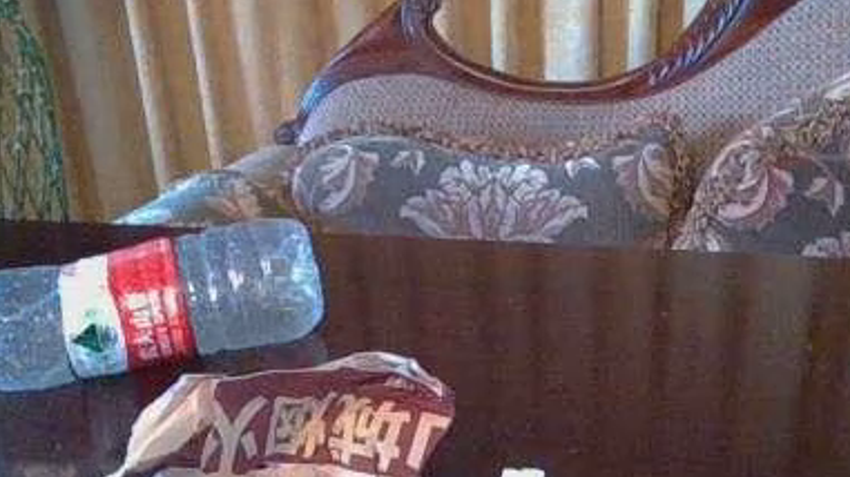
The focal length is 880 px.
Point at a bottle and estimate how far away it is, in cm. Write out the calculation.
Position in the image: (224, 288)
Opposite edges: (76, 261), (98, 374)
Apparent span = √((98 - 76)² + (374 - 261)²) = 115 px
Real span ≈ 5.4 cm
Distance = focal length · real span / apparent span = 880 · 5.4 / 115 = 41.3 cm
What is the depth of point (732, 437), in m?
0.337
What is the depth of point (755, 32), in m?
1.525
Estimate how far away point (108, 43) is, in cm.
252.5
